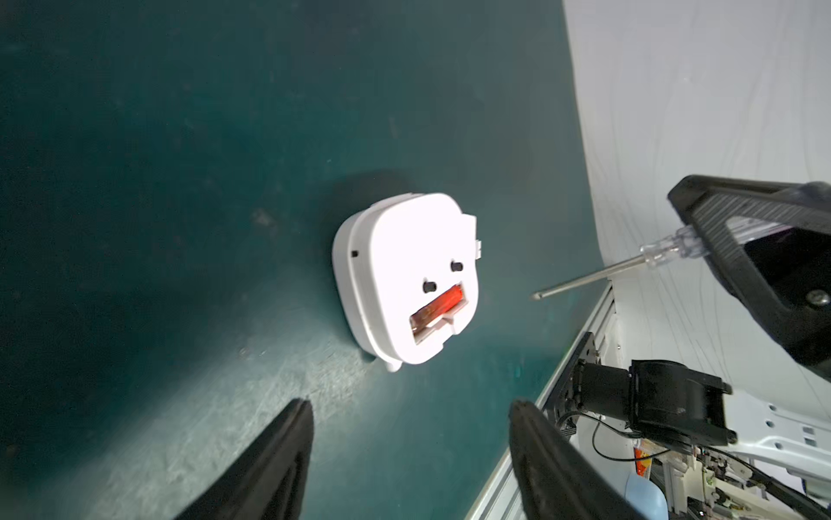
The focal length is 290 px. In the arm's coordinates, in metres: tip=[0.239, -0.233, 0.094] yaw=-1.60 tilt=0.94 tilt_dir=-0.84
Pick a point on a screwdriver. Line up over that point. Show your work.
Screwdriver: pixel (682, 244)
Where the gripper would land: (301, 370)
Gap right in the image: about 0.139 m
Gap up in the image: about 0.062 m
Image right, in the arm's axes = (cos(yaw), sin(yaw)) = (cos(-1.60), sin(-1.60)) = (-0.029, -1.000)
Image up, in the arm's axes = (-sin(yaw), cos(yaw)) = (1.000, -0.029)
Move = gap right * image right + gap up * image up = 0.139 * (-0.029, -1.000) + 0.062 * (1.000, -0.029) = (0.058, -0.141) m
Goal = tip + move = (0.239, -0.233) + (0.058, -0.141) = (0.297, -0.374) m
Length of the move = sqrt(0.058^2 + (-0.141)^2) = 0.152 m
Lined up already (within 0.02 m)? 0.152 >= 0.02, so no
